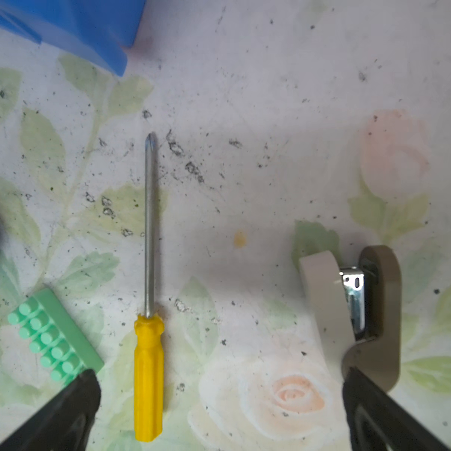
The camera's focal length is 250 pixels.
1. Picture-wise, does getting the screwdriver seen at column 148, row 324 to the bright blue rectangular plastic bin seen at column 88, row 27 require moving it down or up?
up
2. camera-relative depth of the bright blue rectangular plastic bin seen at column 88, row 27 versus the screwdriver seen at column 148, row 324: closer or farther?
closer
3. which way should the gripper go, right or left, to give the screwdriver seen at column 148, row 324 more room?
right
4. right or left: which way should the bright blue rectangular plastic bin seen at column 88, row 27 be moved, in this photo, to come into line with the gripper?
right
